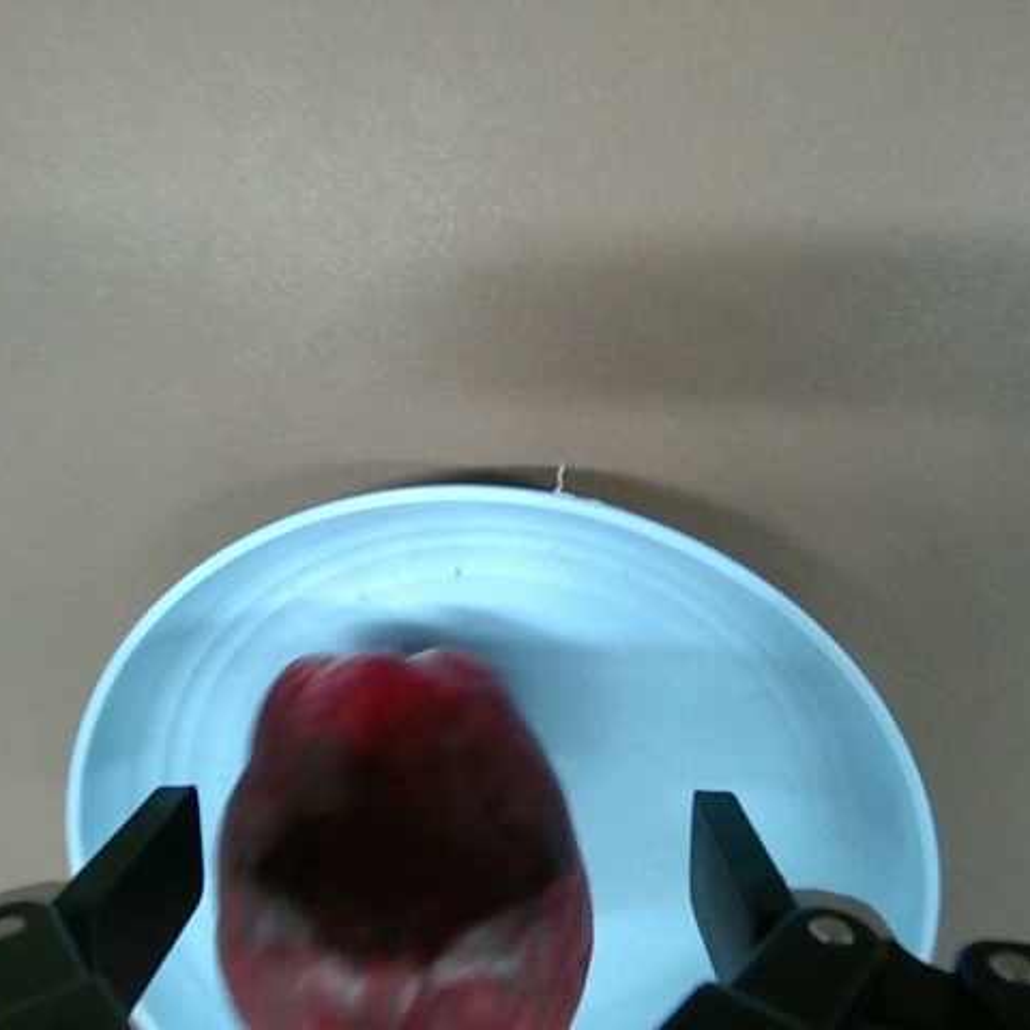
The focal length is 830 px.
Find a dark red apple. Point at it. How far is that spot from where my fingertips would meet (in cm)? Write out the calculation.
Where the fingertips would meet: pixel (446, 838), depth ≈ 16.4 cm
Dark red apple: pixel (404, 840), depth ≈ 13.6 cm
Forward = object depth - fingertip depth = 13.6 - 16.4 = -2.8 cm
Right of the fingertips ≈ -0.5 cm
Down from the fingertips ≈ -1.0 cm
Total distance = √(forward² + right² + down²) = √((-2.8)² + (-0.5)² + (-1.0)²) = 3.0 cm
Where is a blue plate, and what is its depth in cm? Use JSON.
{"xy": [707, 642], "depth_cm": 17.8}
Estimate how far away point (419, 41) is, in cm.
16.3
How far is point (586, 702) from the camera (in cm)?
19.3
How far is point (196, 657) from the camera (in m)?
0.191
